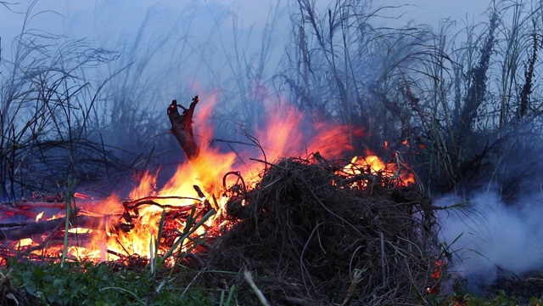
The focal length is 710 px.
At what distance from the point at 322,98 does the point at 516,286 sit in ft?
11.2

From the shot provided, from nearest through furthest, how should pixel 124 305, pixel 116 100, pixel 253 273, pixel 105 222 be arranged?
pixel 124 305
pixel 253 273
pixel 105 222
pixel 116 100

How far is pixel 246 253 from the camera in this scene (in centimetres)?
498

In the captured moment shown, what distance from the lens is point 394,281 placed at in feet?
15.4

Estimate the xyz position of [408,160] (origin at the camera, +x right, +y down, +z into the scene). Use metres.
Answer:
(1.51, 0.08, 7.76)

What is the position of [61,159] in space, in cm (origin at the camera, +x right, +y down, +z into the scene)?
(-240, 7, 807)

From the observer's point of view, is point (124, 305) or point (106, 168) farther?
point (106, 168)

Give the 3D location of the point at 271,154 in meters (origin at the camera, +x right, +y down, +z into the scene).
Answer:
(0.00, 0.01, 7.30)

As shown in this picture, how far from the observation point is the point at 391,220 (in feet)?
17.0

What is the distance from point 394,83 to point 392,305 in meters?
4.01

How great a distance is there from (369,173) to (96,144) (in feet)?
12.8

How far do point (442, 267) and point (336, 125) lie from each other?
3.28 m

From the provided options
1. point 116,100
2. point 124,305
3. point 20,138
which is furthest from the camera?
point 116,100

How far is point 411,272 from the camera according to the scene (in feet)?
15.6

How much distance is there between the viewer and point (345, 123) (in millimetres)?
8188

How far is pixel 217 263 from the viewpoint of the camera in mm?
4785

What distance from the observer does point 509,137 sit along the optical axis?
773 centimetres

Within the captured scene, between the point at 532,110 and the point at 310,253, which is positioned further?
the point at 532,110

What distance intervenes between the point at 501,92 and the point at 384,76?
4.86 feet

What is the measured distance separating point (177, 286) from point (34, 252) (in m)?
1.87

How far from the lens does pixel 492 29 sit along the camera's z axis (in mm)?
8211

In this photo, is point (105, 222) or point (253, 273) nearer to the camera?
point (253, 273)

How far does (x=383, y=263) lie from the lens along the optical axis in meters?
4.68
